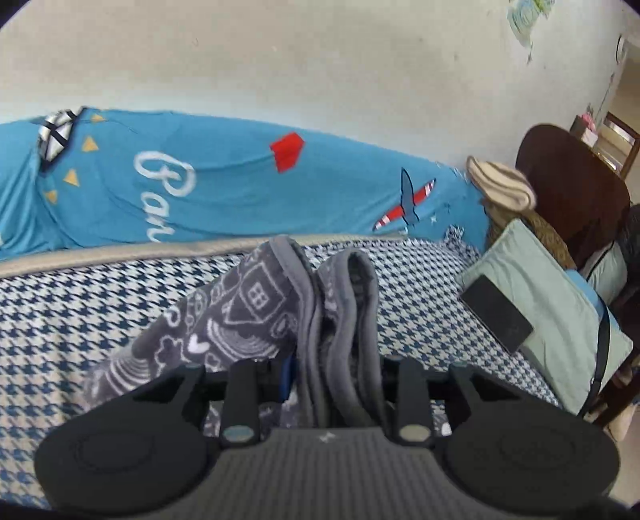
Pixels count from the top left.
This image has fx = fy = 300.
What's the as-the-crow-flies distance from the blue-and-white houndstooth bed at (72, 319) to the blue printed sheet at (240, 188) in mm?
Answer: 283
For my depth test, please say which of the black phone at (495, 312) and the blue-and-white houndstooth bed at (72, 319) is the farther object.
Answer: black phone
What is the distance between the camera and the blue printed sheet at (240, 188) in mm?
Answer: 397
